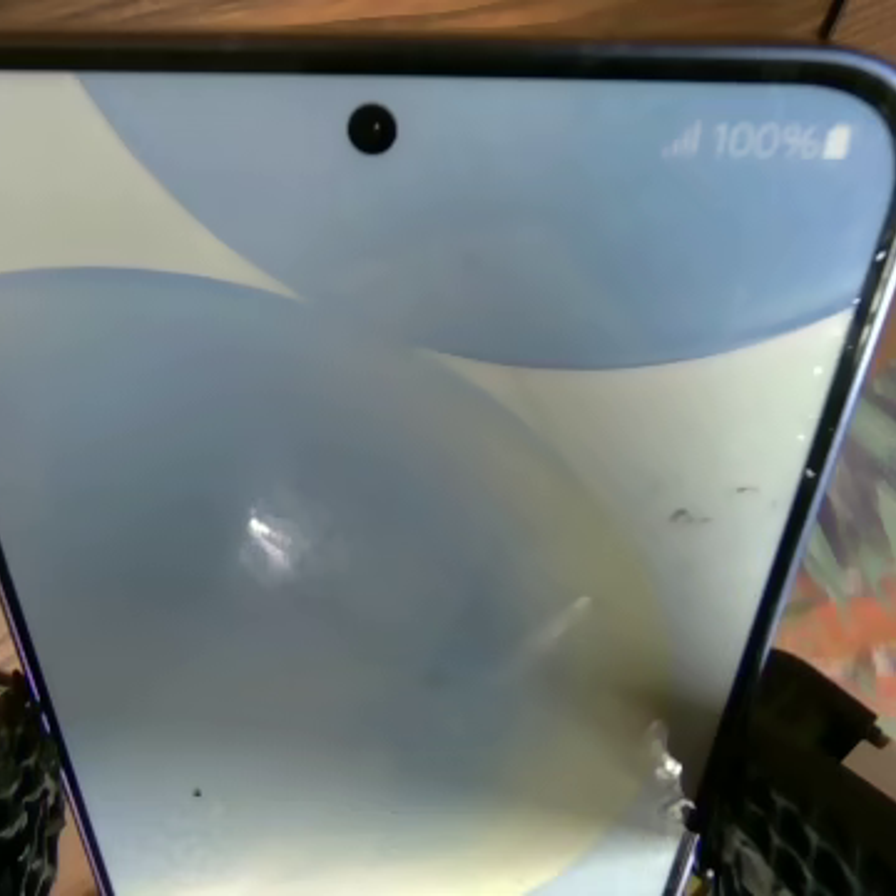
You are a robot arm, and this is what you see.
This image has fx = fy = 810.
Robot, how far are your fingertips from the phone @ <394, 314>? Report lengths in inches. 2.1 in
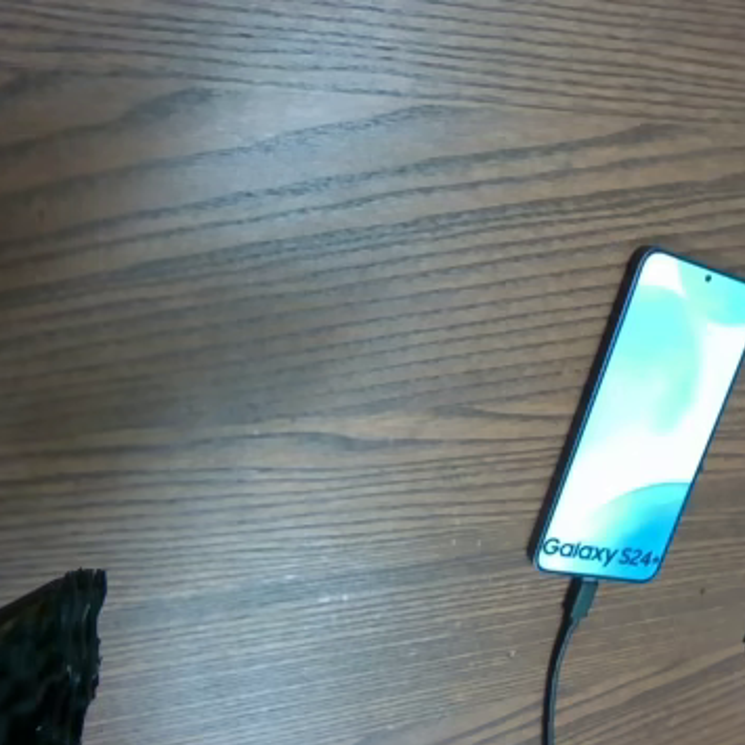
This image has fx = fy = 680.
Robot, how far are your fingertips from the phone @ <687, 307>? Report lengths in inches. 9.8 in
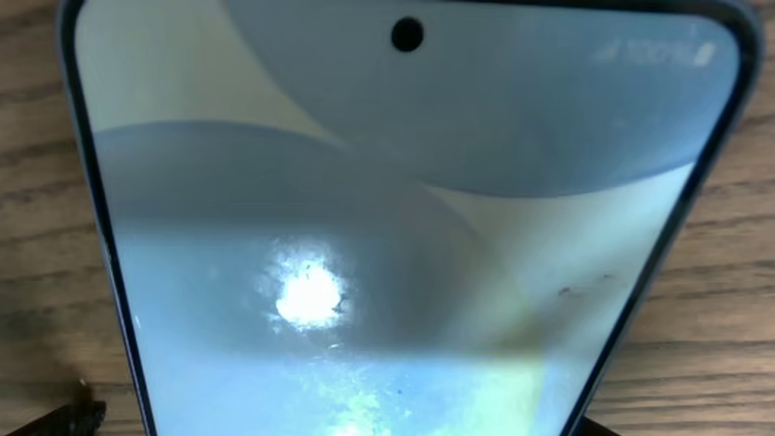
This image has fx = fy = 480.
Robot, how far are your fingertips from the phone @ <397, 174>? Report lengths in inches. 2.3 in
